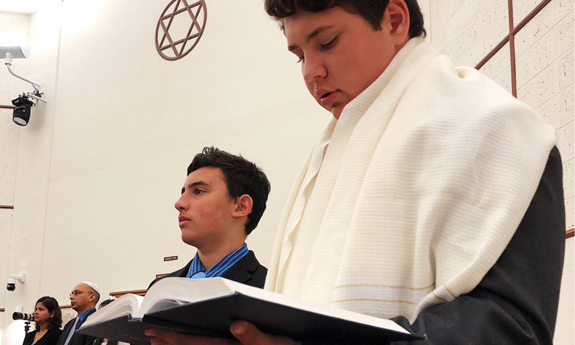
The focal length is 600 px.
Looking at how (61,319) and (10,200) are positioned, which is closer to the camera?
(61,319)

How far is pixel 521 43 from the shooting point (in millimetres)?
3809

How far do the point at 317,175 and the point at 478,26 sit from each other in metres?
3.70

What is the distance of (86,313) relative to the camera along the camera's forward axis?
613 centimetres

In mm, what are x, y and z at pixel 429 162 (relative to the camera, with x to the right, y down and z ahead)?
(229, -16, 958)

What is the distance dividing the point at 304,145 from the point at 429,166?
540cm

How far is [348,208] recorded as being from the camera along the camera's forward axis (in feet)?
3.35

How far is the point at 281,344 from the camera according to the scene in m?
0.80

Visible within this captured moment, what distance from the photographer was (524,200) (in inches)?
34.6

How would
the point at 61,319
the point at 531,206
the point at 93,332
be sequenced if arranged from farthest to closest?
the point at 61,319 → the point at 93,332 → the point at 531,206

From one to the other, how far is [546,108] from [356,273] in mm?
2922

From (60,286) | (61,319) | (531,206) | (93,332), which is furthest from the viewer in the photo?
(60,286)

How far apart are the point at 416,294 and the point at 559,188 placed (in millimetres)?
291

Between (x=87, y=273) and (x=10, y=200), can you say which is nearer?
(x=87, y=273)

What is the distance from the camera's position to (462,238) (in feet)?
2.90

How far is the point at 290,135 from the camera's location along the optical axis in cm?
652

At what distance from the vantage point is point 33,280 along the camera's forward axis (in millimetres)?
8852

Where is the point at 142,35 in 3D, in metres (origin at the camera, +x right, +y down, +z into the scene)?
(-2.05, -1.93, 8.43)

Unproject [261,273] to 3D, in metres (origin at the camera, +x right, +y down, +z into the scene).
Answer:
(-0.12, 0.46, 2.73)

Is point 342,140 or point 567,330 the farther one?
point 567,330

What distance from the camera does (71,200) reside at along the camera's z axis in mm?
8703

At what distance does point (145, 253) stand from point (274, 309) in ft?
23.1

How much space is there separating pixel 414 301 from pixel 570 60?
276 cm
